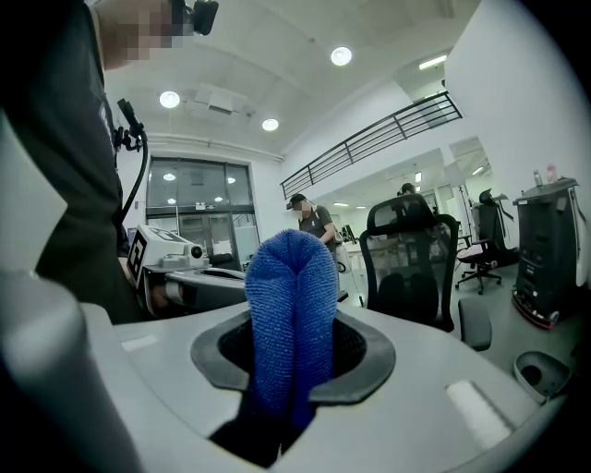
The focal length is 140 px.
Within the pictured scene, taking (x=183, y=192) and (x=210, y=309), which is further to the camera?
(x=183, y=192)

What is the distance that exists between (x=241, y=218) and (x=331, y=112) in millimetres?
4708

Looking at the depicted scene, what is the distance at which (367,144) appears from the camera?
3.07 meters

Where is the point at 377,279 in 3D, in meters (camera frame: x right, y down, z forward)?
(0.447, 0.267, 0.675)

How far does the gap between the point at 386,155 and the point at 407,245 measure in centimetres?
332.3

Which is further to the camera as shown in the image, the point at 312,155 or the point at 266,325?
the point at 312,155

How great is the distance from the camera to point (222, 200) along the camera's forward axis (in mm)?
4353

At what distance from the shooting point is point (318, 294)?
0.08 m

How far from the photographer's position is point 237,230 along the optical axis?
4.53m

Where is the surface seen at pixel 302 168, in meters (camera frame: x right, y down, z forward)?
(0.249, -2.197, 4.689)

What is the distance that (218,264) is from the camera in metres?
2.31

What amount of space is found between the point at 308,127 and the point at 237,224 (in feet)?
13.88

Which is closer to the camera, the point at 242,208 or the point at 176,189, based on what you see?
the point at 176,189

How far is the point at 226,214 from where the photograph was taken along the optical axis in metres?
4.38

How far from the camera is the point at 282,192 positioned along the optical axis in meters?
5.62

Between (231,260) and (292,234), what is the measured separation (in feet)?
8.98

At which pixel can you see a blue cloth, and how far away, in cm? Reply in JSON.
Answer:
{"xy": [294, 304], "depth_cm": 7.7}

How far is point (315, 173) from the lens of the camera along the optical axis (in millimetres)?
4410
